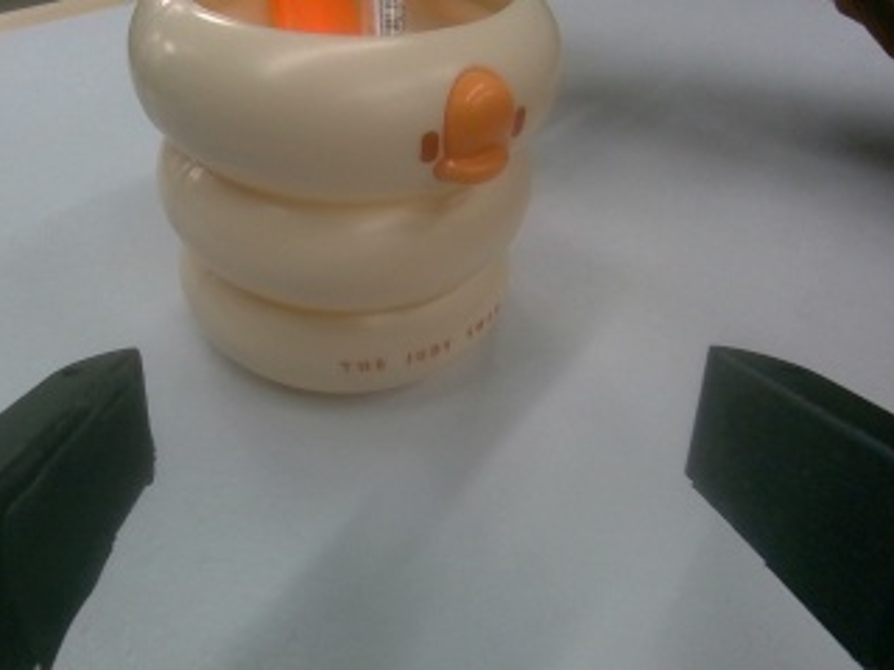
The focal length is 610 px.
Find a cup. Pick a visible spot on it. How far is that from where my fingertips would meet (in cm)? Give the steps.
Where the fingertips would meet: at (412, 375), depth ≈ 11.4 cm
Cup: at (347, 182), depth ≈ 11.9 cm
Forward = object depth − fingertip depth = 11.9 − 11.4 = 0.5 cm
Right of the fingertips ≈ -1.2 cm
Down from the fingertips ≈ -3.8 cm
Straight-line distance = √(forward² + right² + down²) = √(0.5² + (-1.2)² + (-3.8)²) = 4.0 cm
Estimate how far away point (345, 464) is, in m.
0.16
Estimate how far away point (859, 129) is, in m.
0.30
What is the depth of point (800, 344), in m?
0.20
